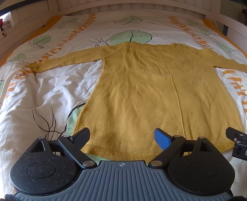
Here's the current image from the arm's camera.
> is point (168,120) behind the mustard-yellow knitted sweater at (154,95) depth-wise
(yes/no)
No
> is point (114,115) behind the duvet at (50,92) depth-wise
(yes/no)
No
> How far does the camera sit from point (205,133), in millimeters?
176 millimeters
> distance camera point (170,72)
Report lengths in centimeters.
31 centimeters
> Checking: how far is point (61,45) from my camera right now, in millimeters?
545 millimeters
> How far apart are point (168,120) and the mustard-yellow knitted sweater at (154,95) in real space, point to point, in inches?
3 inches
